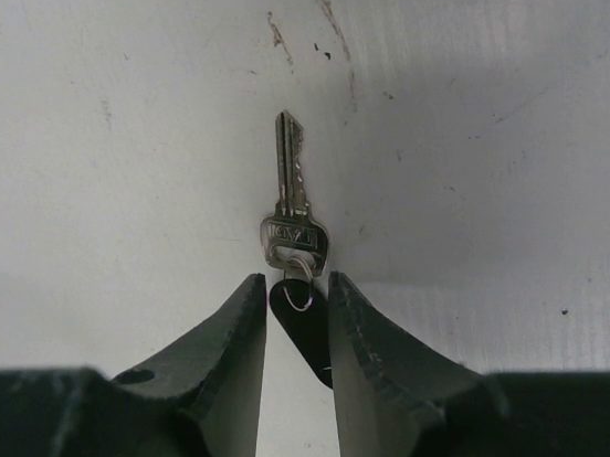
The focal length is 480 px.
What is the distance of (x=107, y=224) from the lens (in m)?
0.199

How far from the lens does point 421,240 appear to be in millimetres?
133

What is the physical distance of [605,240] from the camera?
111 millimetres

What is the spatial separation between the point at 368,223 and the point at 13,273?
214mm

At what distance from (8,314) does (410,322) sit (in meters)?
0.250

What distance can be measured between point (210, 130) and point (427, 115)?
0.228 ft

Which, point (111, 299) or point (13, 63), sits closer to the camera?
point (13, 63)

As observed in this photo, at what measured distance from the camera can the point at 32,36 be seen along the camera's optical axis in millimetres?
174

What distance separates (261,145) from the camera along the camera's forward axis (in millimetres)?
145

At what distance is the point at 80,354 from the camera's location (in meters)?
0.259

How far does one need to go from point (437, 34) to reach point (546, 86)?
0.027m

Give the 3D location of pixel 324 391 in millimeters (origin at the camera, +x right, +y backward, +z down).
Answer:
(7, -178, 61)

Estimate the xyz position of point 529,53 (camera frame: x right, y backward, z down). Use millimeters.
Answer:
(49, -103, -38)

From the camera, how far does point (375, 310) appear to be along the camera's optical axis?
10.9 centimetres

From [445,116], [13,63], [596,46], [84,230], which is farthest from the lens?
[84,230]

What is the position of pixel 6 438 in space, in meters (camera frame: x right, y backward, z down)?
(-0.019, -0.030, 0.014)

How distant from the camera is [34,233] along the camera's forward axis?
0.229 meters

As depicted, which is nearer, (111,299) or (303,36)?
(303,36)

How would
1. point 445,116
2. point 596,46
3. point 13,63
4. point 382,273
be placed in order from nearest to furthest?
point 596,46 < point 445,116 < point 382,273 < point 13,63

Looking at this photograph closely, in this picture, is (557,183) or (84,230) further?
(84,230)

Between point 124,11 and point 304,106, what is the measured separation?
0.225ft

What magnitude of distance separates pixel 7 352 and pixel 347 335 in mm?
296

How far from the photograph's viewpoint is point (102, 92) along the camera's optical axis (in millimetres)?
168
